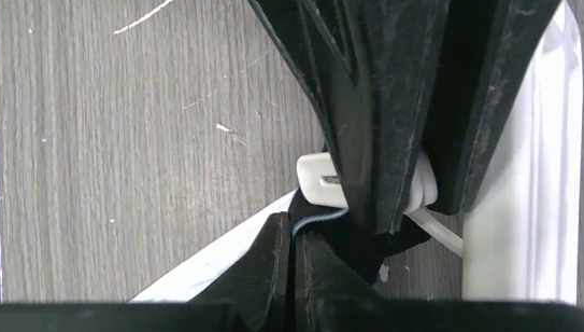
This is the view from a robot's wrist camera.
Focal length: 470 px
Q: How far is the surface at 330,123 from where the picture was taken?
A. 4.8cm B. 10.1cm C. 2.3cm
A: B
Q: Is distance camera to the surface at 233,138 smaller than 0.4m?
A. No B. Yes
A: B
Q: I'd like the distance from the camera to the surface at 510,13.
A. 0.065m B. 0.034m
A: A
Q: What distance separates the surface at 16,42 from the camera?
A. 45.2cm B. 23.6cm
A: B
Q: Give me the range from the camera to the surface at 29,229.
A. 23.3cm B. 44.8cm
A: A
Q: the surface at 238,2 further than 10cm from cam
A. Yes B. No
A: A
